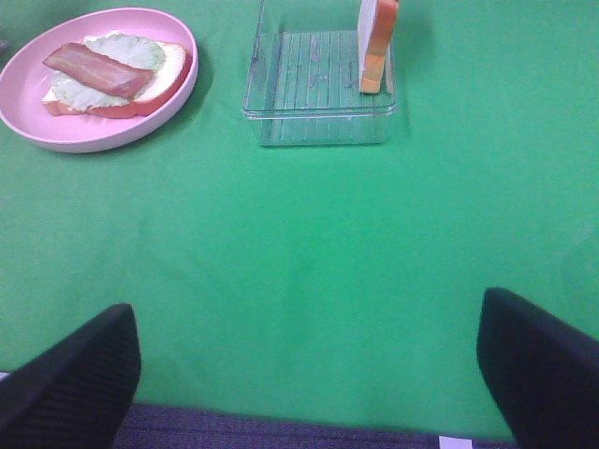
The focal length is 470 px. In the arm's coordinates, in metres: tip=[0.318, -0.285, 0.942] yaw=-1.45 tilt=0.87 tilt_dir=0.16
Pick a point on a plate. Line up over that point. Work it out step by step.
Plate: at (94, 140)
Where the gripper would land: (307, 412)
Gap right in the image ≈ -0.187 m
Gap up in the image ≈ 0.228 m
Image right, in the arm's axes = (cos(yaw), sin(yaw)) = (cos(-1.45), sin(-1.45)) = (0.121, -0.993)
Image up, in the arm's axes = (-sin(yaw), cos(yaw)) = (0.993, 0.121)
Move = gap right × image right + gap up × image up = -0.187 × (0.121, -0.993) + 0.228 × (0.993, 0.121) = (0.204, 0.213) m
Goal = tip + move = (0.318, -0.285) + (0.204, 0.213) = (0.522, -0.072) m
Length of the move = √(0.204² + 0.213²) = 0.295 m
Lined up before the move (within 0.02 m)? 0.295 ≥ 0.02, so no
